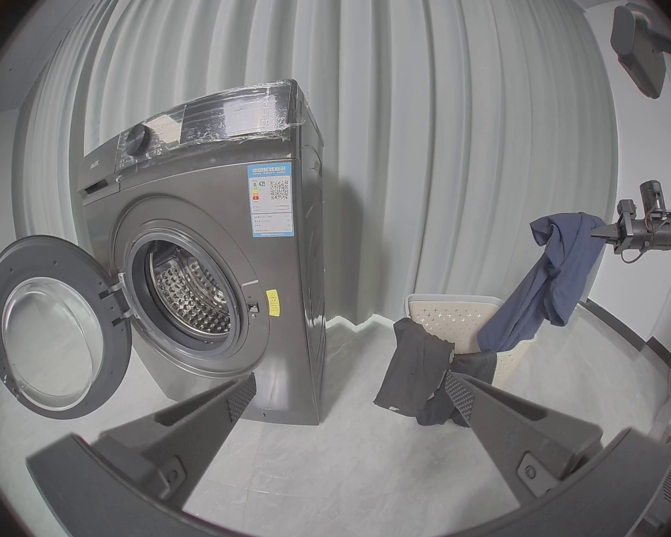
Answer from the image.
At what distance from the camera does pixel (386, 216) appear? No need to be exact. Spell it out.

eighty-nine centimetres

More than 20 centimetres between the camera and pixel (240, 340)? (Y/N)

Y

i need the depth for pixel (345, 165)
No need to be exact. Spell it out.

seventy-eight centimetres

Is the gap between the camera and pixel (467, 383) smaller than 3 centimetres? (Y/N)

N

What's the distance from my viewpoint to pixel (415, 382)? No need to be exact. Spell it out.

forty-two centimetres

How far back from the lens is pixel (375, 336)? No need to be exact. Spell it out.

ninety-six centimetres

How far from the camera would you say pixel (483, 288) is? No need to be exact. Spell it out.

ninety-seven centimetres

